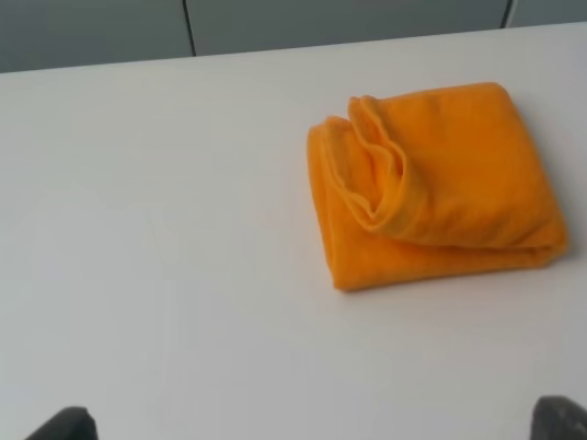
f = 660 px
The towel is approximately 18.5 cm in width.
